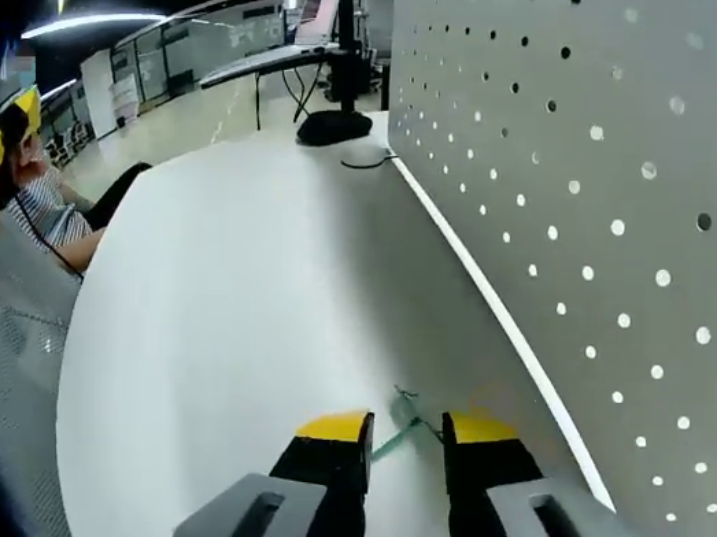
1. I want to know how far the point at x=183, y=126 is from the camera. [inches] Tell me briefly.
The point at x=183, y=126 lies at roughly 127.6 in from the camera.
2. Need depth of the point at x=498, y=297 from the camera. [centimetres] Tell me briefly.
The point at x=498, y=297 appears at a camera distance of 16.5 cm.
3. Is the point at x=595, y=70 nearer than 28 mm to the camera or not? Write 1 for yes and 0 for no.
0
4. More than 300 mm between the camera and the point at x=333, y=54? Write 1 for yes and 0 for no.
1
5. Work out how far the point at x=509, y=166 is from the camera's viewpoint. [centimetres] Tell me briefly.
The distance between the lens and the point at x=509, y=166 is 12.7 cm.
